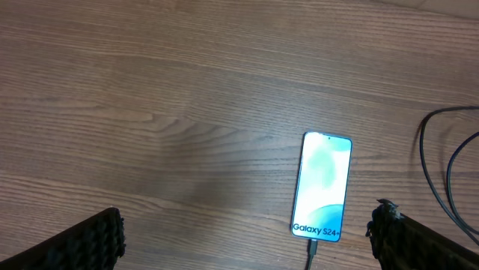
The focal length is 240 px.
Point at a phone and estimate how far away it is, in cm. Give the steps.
Position in the image: (318, 212)
Edge pixels: (314, 238), (328, 134)
Size in the image = √((328 − 314)² + (238 − 134)²) = 105 px
Actual size ≈ 15.7 cm
Distance = focal length × actual size / size in the image = 240 × 15.7 / 105 = 35.9 cm
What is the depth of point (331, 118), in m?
0.385
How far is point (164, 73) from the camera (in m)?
0.380
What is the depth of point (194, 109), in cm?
37.7
